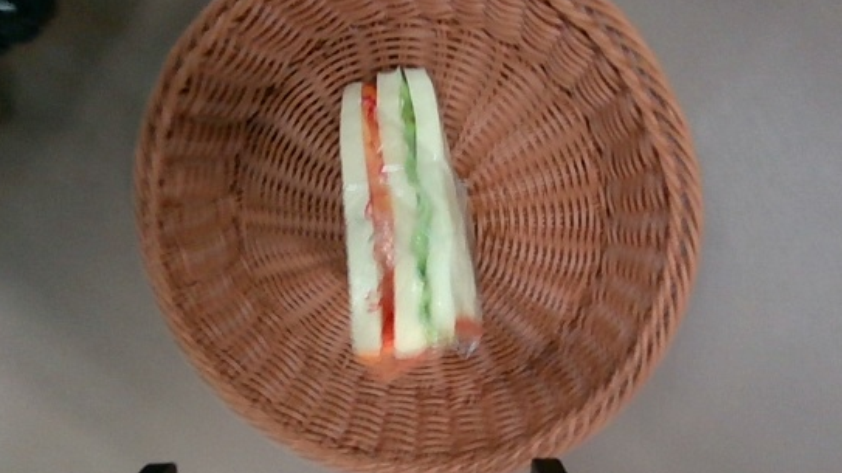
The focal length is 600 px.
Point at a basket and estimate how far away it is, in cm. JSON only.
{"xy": [588, 90], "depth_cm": 29.9}
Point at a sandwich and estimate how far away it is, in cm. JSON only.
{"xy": [400, 224], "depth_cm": 26.2}
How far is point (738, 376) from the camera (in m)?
0.365
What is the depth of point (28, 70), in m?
0.366
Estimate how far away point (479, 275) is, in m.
0.353
